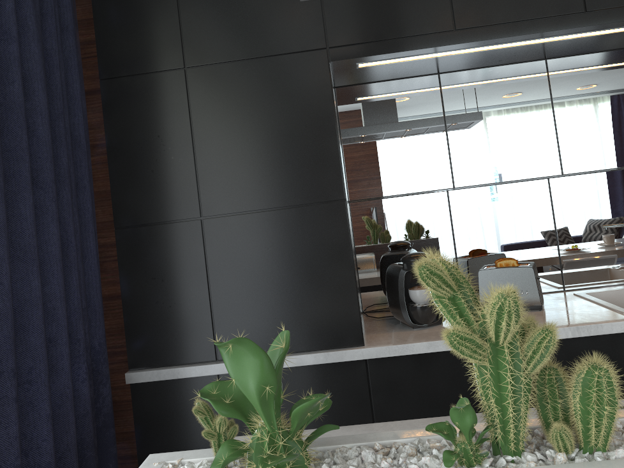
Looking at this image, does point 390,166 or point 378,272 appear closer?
point 390,166

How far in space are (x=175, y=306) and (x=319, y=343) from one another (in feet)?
1.91

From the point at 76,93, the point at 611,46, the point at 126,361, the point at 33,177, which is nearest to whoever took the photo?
the point at 33,177

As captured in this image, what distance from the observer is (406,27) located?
2.13 m

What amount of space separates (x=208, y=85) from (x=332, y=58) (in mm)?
500

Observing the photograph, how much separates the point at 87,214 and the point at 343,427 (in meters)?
1.29

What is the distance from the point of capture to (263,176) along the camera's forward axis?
220 cm

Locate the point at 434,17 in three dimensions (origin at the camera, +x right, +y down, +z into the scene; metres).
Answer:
(0.48, -0.84, 2.12)

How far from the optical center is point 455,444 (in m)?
0.73

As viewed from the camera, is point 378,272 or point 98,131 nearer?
point 98,131

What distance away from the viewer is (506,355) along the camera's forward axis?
2.32ft

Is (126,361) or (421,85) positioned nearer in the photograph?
(126,361)

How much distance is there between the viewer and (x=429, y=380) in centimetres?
219

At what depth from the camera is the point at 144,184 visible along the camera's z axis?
2.23 meters

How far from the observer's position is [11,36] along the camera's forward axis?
5.59 ft

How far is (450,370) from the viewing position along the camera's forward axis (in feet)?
7.15

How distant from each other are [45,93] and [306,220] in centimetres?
102

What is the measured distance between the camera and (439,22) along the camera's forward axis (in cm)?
212

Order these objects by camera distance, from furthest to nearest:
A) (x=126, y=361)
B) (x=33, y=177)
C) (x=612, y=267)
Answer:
(x=612, y=267), (x=126, y=361), (x=33, y=177)

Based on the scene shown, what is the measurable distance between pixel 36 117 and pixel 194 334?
0.99 meters

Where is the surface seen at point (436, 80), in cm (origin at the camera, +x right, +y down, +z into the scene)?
(58, -72, 259)

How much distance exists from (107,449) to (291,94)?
151 centimetres

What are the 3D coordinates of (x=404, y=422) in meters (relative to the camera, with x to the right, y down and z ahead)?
(0.23, 0.45, 1.42)
